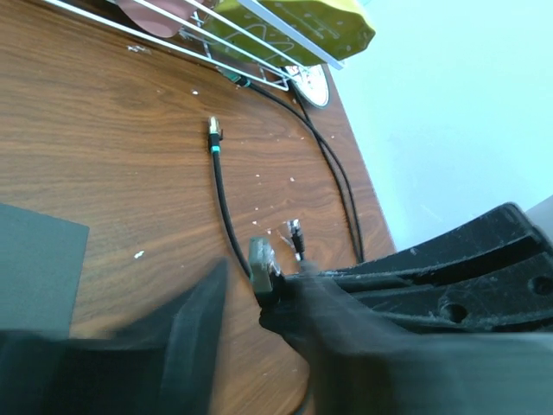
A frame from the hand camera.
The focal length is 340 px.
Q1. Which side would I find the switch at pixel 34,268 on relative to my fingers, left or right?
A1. Left, no doubt.

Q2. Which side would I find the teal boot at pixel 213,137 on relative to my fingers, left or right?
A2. Left, no doubt.

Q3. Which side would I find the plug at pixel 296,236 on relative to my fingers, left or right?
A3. Right, no doubt.

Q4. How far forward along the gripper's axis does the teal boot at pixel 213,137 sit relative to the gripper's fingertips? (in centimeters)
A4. 21.4 centimeters.

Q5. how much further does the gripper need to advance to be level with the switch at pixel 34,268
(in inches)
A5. 0.6 inches.

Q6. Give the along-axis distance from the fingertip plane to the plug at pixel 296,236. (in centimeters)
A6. 17.7 centimeters along the approach axis.

